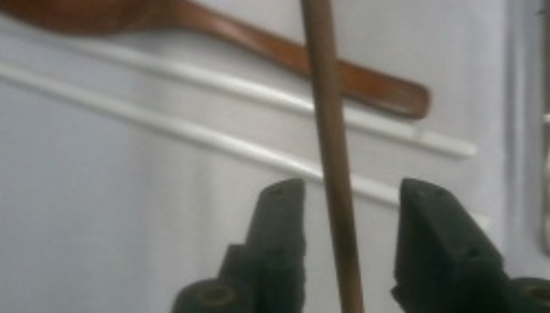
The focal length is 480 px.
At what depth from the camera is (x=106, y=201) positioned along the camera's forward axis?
0.545 feet

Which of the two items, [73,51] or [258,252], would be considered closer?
[258,252]

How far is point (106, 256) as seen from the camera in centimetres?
16.5

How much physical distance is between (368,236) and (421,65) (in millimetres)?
81

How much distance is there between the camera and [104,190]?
0.166 m

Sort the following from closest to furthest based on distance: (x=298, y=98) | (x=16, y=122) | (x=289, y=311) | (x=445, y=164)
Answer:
(x=289, y=311)
(x=16, y=122)
(x=298, y=98)
(x=445, y=164)

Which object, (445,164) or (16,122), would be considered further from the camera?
(445,164)

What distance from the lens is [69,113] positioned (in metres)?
0.165

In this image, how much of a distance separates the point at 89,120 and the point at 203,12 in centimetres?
5.4

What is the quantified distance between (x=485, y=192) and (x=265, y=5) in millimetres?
131

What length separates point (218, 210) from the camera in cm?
17.8

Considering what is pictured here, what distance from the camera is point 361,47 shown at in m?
0.204

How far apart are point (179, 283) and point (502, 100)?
171mm

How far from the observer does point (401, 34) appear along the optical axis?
21.1 centimetres

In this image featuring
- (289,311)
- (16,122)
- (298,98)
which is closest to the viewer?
(289,311)

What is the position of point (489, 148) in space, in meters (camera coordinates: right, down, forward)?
(0.102, -0.004, 0.222)

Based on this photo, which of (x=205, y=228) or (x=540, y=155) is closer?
(x=205, y=228)

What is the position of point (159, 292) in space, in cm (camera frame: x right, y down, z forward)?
(-4.1, 4.8, 16.9)

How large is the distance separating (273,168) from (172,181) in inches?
1.52

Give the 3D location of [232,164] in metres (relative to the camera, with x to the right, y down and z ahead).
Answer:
(-0.016, 0.003, 0.181)

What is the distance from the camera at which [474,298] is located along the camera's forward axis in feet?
0.223

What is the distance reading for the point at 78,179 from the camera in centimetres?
16.4

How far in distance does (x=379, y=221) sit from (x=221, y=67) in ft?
0.295
